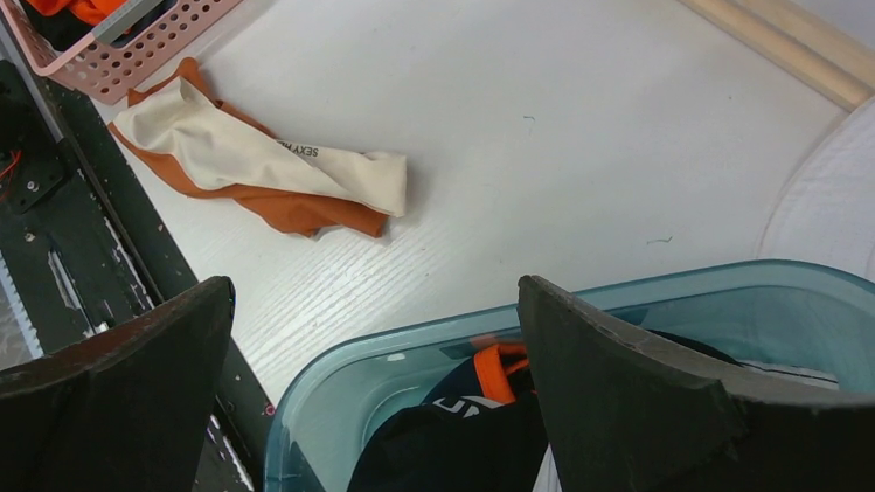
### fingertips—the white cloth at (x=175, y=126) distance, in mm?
~373 millimeters

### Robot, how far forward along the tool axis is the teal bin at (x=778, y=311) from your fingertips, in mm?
~61 millimeters

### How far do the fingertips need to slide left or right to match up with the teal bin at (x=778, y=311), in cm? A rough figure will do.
Right 23 centimeters

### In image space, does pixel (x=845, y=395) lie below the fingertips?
Yes

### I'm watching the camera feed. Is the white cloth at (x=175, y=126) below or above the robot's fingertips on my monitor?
Above

